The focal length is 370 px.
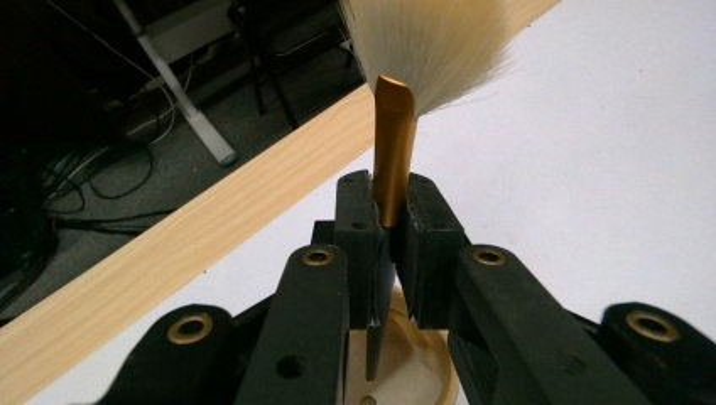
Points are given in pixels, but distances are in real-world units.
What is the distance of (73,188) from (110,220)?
11.70 inches

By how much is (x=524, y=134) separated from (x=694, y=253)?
0.139 m

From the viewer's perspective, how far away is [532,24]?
15.95 inches

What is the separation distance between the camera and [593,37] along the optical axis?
0.373m

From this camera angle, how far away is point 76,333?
0.893 feet

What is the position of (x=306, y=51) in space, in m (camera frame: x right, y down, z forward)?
(-0.134, -0.407, 0.986)

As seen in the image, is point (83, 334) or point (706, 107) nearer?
point (83, 334)

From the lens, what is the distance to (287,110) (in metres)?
1.226

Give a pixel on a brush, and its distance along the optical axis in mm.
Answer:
(392, 142), 87 mm

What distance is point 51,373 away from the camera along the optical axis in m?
0.253

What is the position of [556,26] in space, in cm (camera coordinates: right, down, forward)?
(21.9, -19.2, 39.7)

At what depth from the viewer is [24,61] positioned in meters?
1.185

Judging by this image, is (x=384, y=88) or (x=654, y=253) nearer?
(x=384, y=88)

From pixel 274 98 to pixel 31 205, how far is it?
95.2 centimetres

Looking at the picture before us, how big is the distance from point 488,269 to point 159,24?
1.561 metres

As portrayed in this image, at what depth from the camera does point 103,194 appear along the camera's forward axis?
4.405 feet

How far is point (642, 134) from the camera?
28.5cm

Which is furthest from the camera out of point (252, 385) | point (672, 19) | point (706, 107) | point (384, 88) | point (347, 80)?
point (347, 80)
